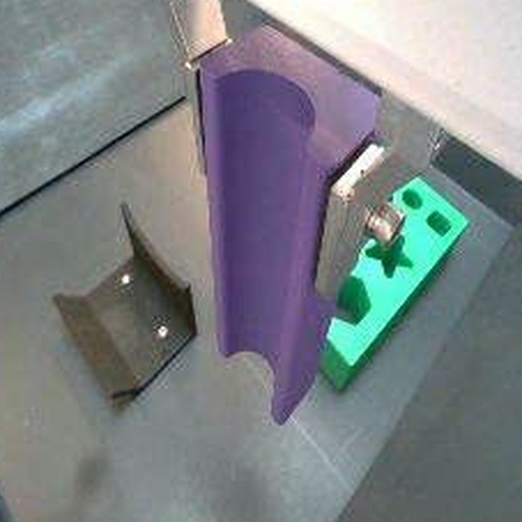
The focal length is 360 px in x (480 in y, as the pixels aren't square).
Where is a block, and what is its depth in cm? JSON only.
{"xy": [382, 288], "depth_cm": 39.4}
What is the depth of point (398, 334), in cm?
42.6
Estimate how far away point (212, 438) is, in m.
0.366
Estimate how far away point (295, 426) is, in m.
0.374
